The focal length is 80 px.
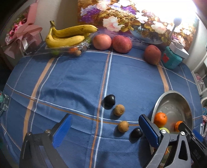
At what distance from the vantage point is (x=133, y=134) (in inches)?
5.90

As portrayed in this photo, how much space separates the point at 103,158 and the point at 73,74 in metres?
0.242

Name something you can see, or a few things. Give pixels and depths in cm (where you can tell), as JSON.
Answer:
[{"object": "clear tray", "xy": [62, 49]}, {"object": "brown fruit", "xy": [119, 110], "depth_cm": 16.6}, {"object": "blue checked cloth", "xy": [77, 80], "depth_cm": 21.4}, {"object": "dark plum", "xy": [109, 100], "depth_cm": 17.7}]

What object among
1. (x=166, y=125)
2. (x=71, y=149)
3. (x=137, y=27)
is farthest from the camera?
(x=137, y=27)

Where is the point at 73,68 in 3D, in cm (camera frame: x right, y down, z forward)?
(-10.0, -7.1, 23.4)

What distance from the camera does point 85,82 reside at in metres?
0.212

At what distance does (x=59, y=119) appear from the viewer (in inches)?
6.45

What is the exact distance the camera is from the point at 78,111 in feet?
0.582

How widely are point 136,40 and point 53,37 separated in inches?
14.03

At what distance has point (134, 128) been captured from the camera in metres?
0.158

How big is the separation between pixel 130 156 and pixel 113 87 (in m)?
0.185

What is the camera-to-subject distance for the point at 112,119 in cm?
17.5

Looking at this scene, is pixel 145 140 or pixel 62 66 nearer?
pixel 145 140

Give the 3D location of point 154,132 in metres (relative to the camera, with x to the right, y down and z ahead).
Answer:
(0.051, 0.043, 0.062)

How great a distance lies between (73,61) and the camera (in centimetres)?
24.8

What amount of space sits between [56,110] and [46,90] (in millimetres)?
77

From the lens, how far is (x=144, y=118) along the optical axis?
0.088 m

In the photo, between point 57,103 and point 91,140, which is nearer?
point 91,140
